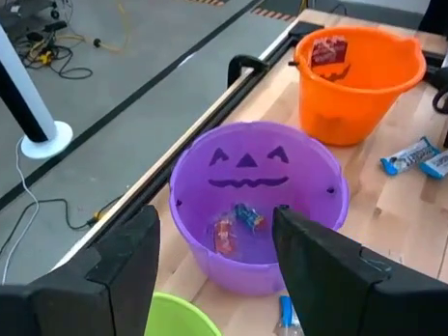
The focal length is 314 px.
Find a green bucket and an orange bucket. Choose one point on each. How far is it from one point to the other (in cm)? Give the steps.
Green bucket: at (182, 320), depth ≈ 27.7 cm
Orange bucket: at (355, 69), depth ≈ 51.3 cm
Difference in the image plane ≈ 40.8 cm
Depth difference = 51.3 - 27.7 = 23.6 cm
Distance = √(difference in the image plane² + depth difference²) = √(40.8² + 23.6²) = 47.1 cm
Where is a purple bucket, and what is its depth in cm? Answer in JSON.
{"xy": [259, 205], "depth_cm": 43.3}
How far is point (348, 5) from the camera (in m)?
2.501
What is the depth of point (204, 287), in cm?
38.2
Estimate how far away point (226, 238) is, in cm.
40.6
